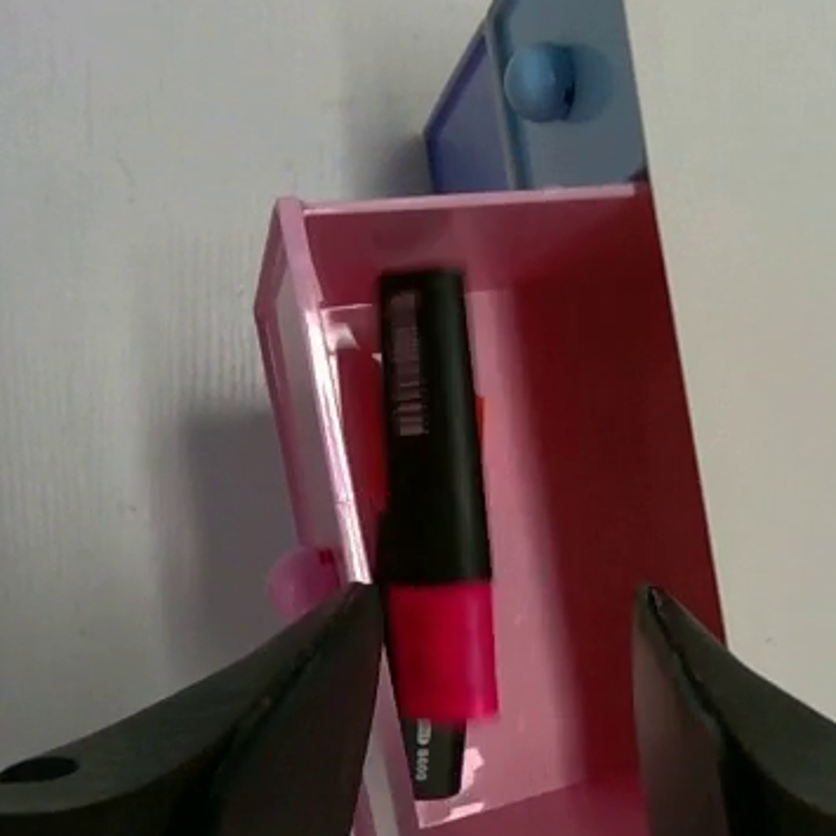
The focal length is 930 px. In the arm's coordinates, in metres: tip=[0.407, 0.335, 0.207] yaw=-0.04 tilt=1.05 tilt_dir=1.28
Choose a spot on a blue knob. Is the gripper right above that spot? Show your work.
Blue knob: at (542, 83)
Where the gripper would land: (452, 608)
Gap right in the image ≈ 0.030 m
Gap up in the image ≈ 0.130 m
Image right, in the arm's axes = (cos(yaw), sin(yaw)) = (cos(-0.04), sin(-0.04)) = (0.999, -0.040)
Image up, in the arm's axes = (-sin(yaw), cos(yaw)) = (0.040, 0.999)
Move = gap right × image right + gap up × image up = 0.030 × (0.999, -0.040) + 0.130 × (0.040, 0.999) = (0.035, 0.129) m
Target = tip + move = (0.407, 0.335) + (0.035, 0.129) = (0.442, 0.464) m
Length of the move = √(0.035² + 0.129²) = 0.134 m
Lined up (within 0.02 m)? 0.134 ≥ 0.02, so no
